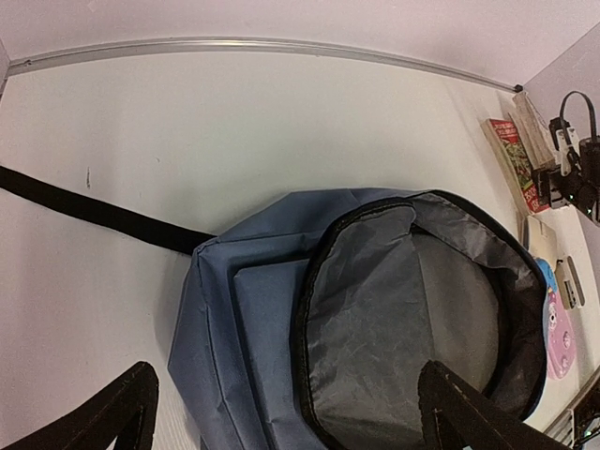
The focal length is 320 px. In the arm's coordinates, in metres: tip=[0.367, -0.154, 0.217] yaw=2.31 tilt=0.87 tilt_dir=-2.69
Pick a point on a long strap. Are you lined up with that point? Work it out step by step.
Long strap: at (95, 213)
Going straight down, the gripper lands at: (231, 355)
Error right in the image ≈ -0.145 m
Error up in the image ≈ 0.126 m
Image right, in the arm's axes = (cos(yaw), sin(yaw)) = (cos(2.31), sin(2.31)) = (-0.674, 0.739)
Image up, in the arm's axes = (-sin(yaw), cos(yaw)) = (-0.739, -0.674)
Move = error right × image right + error up × image up = -0.145 × (-0.674, 0.739) + 0.126 × (-0.739, -0.674) = (0.005, -0.192) m
New position = tip + move = (0.367, -0.154) + (0.005, -0.192) = (0.372, -0.346) m
Length of the move = √(0.005² + (-0.192)²) = 0.192 m
Lined up (within 0.02 m)? 0.192 ≥ 0.02, so no
